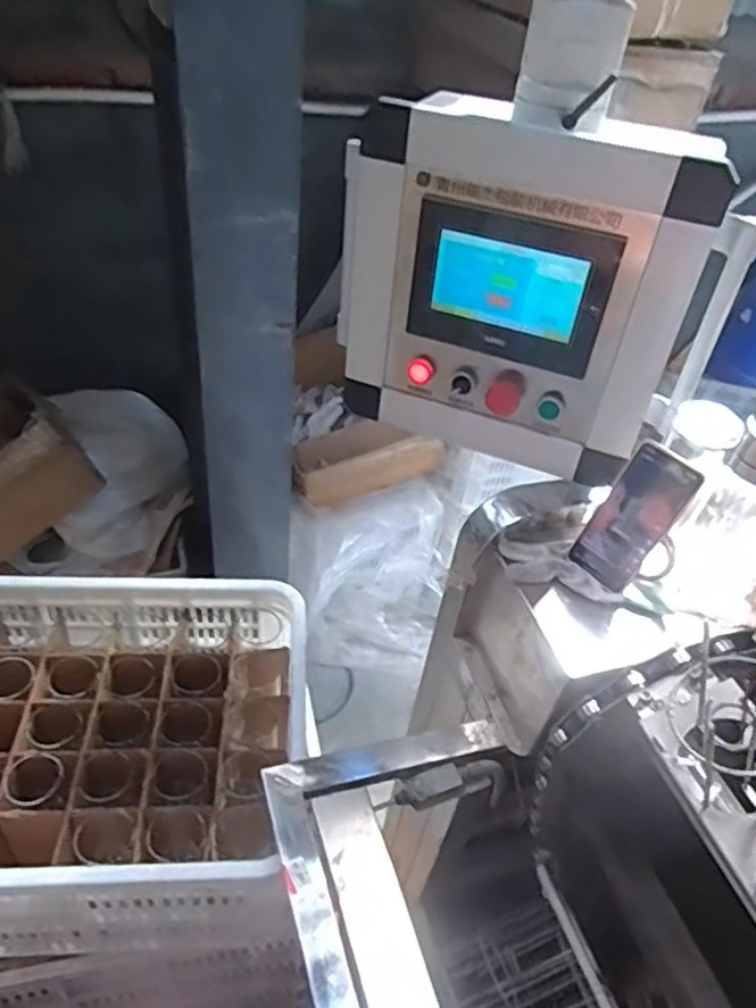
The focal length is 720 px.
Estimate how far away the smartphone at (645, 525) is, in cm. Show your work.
Edges: (679, 456), (594, 579)
Actual span parallel to the image plane ~ 16.3 cm
Span in pixels = sqrt((679 - 594)**2 + (579 - 456)**2) = 150 px
Distance from the camera = focal length * actual span / span in pixels = 720 * 16.3 / 150 = 78.2 cm
